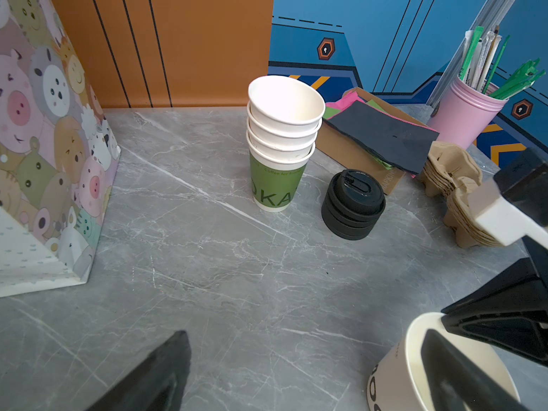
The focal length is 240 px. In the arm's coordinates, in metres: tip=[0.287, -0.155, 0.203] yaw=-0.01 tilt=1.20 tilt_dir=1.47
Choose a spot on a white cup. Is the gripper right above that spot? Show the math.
White cup: at (398, 393)
Going straight down, the gripper lands at: (260, 397)
Gap right in the picture ≈ 0.100 m
Gap up in the picture ≈ -0.004 m
Picture right, in the arm's axes = (cos(yaw), sin(yaw)) = (cos(-0.01), sin(-0.01)) = (1.000, -0.010)
Picture up, in the arm's axes = (-sin(yaw), cos(yaw)) = (0.010, 1.000)
Move = gap right × picture right + gap up × picture up = 0.100 × (1.000, -0.010) + (-0.004) × (0.010, 1.000) = (0.100, -0.005) m
Goal = tip + move = (0.287, -0.155) + (0.100, -0.005) = (0.387, -0.160) m
Length of the move = √(0.100² + (-0.005)²) = 0.100 m
Lined up (within 0.02 m)? 0.100 ≥ 0.02, so no
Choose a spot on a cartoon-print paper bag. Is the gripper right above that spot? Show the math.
Cartoon-print paper bag: at (47, 151)
Going straight down, the gripper lands at: (260, 397)
Gap right in the picture ≈ -0.214 m
Gap up in the picture ≈ 0.150 m
Picture right, in the arm's axes = (cos(yaw), sin(yaw)) = (cos(-0.01), sin(-0.01)) = (1.000, -0.010)
Picture up, in the arm's axes = (-sin(yaw), cos(yaw)) = (0.010, 1.000)
Move = gap right × picture right + gap up × picture up = -0.214 × (1.000, -0.010) + 0.150 × (0.010, 1.000) = (-0.212, 0.152) m
Goal = tip + move = (0.287, -0.155) + (-0.212, 0.152) = (0.075, -0.003) m
Length of the move = √((-0.212)² + 0.152²) = 0.261 m
Lined up (within 0.02 m)? 0.261 ≥ 0.02, so no
